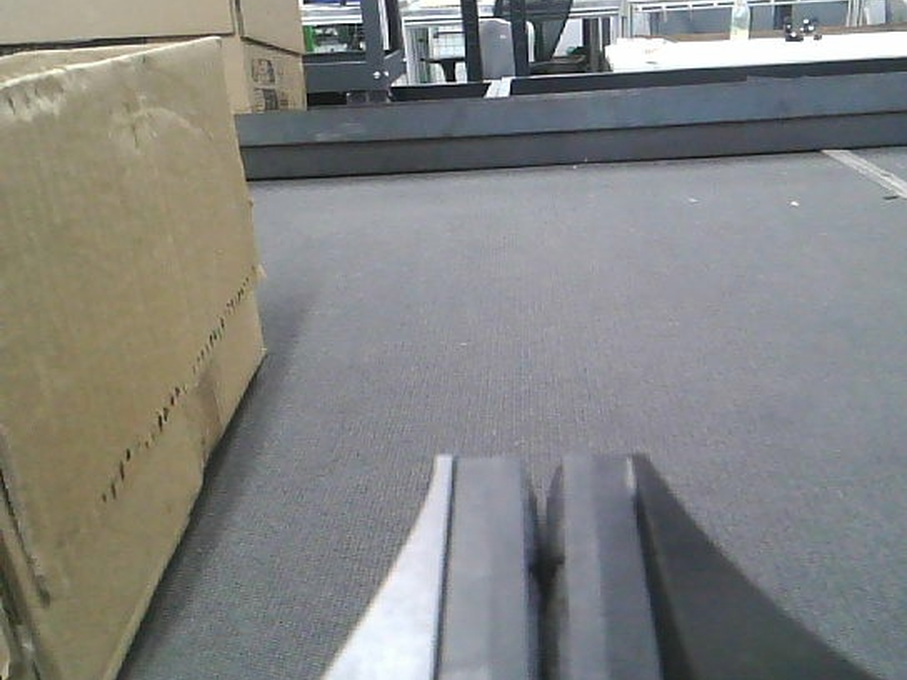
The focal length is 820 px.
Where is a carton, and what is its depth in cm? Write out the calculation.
Pixel: (130, 340)
Endpoints: (131, 50), (131, 640)
Size in the image = 640 - 50 = 590 px
Physical size ≈ 23.0 cm
Depth = focal length · physical size / size in the image = 820 · 23.0 / 590 = 32.0 cm
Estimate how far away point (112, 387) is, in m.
0.30
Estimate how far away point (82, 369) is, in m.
0.28
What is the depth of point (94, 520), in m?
0.28
